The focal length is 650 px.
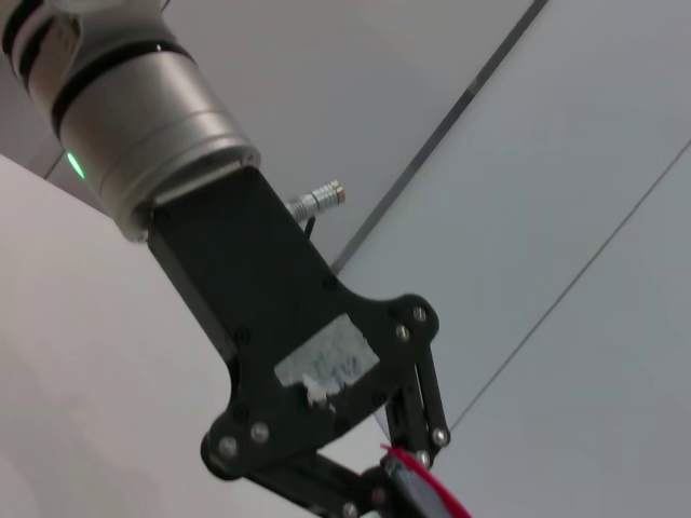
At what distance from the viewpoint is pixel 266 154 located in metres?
1.02

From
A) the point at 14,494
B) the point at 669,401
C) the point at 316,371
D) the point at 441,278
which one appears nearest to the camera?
the point at 316,371

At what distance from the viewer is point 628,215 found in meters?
0.82

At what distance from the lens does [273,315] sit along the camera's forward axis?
0.25 m

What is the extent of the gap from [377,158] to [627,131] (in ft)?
1.28

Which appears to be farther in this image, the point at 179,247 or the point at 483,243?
the point at 483,243

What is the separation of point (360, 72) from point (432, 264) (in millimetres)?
316

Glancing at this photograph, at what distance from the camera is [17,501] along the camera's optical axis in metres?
0.37

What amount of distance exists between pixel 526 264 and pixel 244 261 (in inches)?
27.84

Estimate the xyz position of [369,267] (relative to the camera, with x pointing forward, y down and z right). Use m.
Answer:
(1.122, 0.011, 0.029)

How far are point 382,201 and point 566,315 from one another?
1.346 ft

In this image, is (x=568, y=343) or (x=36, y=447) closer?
(x=36, y=447)

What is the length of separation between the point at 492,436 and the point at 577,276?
0.767 feet

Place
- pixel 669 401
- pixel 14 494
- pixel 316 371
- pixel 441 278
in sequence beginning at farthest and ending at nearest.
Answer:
pixel 441 278 → pixel 669 401 → pixel 14 494 → pixel 316 371

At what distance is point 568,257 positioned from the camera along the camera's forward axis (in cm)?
86.0

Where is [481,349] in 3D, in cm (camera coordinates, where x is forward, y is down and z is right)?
(91.1, 12.3, 17.8)

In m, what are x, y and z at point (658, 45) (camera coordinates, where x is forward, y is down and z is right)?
(0.868, -0.283, 0.401)

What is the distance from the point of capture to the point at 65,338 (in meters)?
0.52

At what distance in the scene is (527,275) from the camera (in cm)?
89.4

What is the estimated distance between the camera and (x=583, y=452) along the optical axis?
76.7 centimetres

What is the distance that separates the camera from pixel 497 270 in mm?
932

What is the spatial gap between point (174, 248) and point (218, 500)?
0.986 ft
